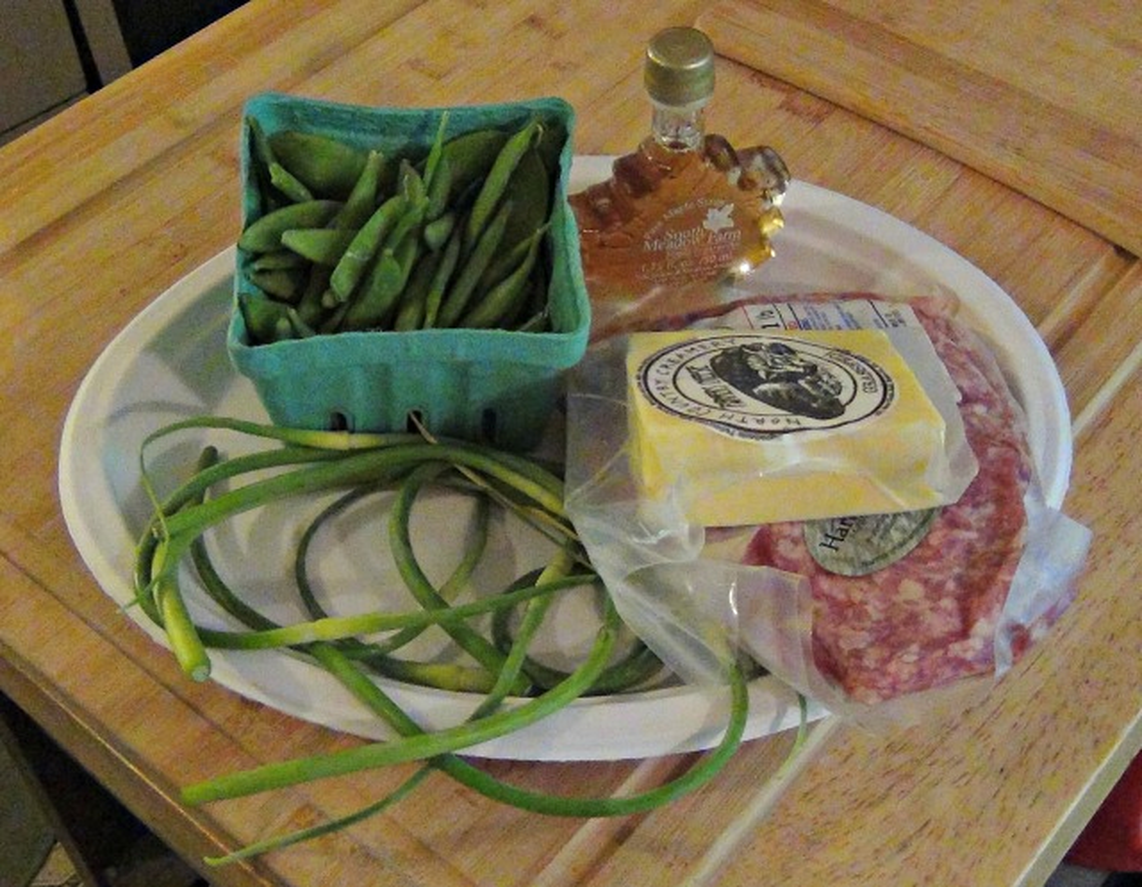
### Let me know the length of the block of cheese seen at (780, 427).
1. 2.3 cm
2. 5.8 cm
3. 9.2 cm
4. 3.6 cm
3

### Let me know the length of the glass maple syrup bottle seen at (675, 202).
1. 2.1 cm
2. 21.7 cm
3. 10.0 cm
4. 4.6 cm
3

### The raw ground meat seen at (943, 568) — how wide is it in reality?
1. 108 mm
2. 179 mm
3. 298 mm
1

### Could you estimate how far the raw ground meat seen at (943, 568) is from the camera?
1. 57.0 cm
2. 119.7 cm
1

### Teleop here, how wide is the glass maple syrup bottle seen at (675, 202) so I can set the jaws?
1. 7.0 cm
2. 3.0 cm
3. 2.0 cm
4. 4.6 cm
1

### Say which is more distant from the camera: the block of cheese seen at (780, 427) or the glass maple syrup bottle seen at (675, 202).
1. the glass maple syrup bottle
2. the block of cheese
1

